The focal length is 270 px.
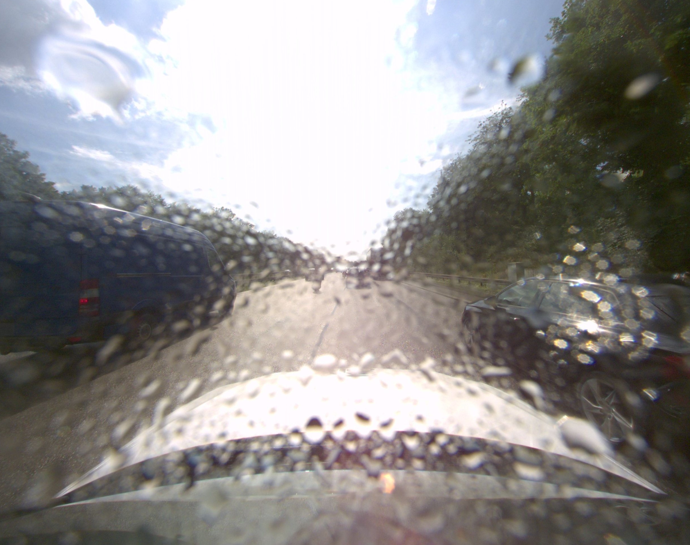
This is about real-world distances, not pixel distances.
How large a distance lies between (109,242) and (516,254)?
25254 mm

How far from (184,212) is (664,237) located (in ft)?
236

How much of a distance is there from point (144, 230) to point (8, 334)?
95.5 inches

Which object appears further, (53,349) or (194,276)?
(194,276)

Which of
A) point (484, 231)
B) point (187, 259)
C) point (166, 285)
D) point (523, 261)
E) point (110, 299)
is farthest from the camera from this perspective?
point (484, 231)

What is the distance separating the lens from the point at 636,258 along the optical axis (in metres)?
10.8

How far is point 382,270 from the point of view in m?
33.8

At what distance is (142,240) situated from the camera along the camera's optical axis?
17.5 feet

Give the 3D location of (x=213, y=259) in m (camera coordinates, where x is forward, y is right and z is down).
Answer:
(8.01, -3.83, -0.39)

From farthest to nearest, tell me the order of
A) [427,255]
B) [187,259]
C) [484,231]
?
[427,255], [484,231], [187,259]

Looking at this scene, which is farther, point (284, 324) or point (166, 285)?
point (284, 324)

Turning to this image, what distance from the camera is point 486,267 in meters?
25.4

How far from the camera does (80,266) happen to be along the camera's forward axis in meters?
4.06

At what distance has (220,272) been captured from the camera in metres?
8.03

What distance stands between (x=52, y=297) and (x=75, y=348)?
79 centimetres

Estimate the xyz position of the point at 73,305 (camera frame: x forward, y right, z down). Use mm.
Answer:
(3941, -3826, 463)

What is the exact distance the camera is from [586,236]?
14.5m

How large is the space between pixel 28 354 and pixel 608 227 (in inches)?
836

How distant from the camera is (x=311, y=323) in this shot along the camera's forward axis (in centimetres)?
757

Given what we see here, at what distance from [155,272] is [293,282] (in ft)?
81.4

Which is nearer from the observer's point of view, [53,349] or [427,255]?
[53,349]

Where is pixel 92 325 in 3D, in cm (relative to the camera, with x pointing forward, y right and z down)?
(421, -380, 78)

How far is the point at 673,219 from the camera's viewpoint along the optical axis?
11.5 m
